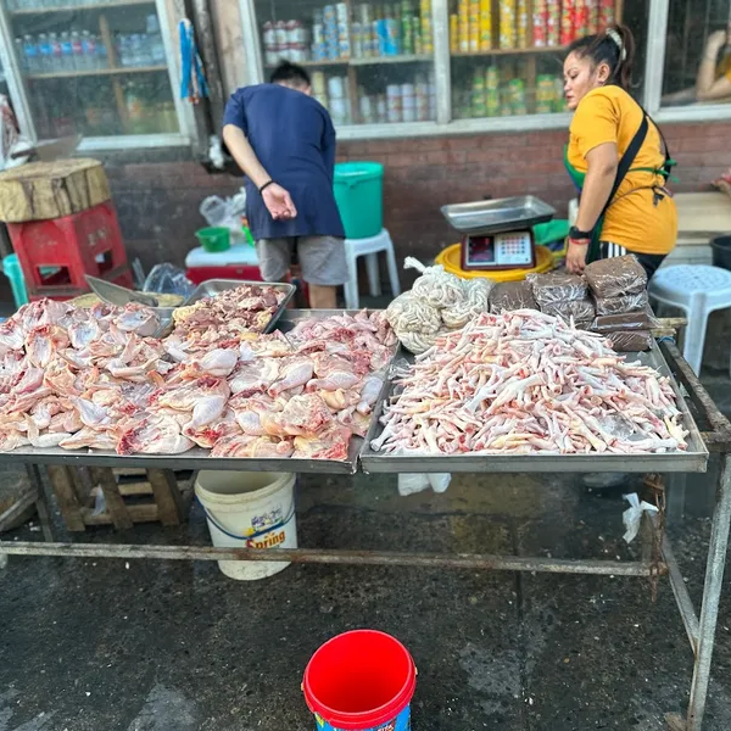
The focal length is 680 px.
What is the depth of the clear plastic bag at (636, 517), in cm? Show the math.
Endpoints: (629, 493), (629, 543)
Real size: about 25.7 cm
Apparent size = 543 - 493 = 50 px
Distance from the camera = focal length * real size / apparent size = 680 * 25.7 / 50 = 349.5 cm
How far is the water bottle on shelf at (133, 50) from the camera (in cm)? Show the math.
Endpoints: (132, 33), (132, 66)
Real size: about 30.4 cm
Apparent size = 66 - 33 = 33 px
Distance from the camera = focal length * real size / apparent size = 680 * 30.4 / 33 = 626.4 cm
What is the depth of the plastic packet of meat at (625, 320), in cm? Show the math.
Endpoints: (589, 327), (655, 323)
Real size: about 27.9 cm
Apparent size = sqrt((655 - 589)^2 + (327 - 323)^2) = 66 px
Distance from the camera = focal length * real size / apparent size = 680 * 27.9 / 66 = 287.5 cm
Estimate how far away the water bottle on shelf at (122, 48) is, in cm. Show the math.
Endpoints: (123, 33), (123, 67)
Real size: about 31.3 cm
Apparent size = 67 - 33 = 34 px
Distance from the camera = focal length * real size / apparent size = 680 * 31.3 / 34 = 626.0 cm
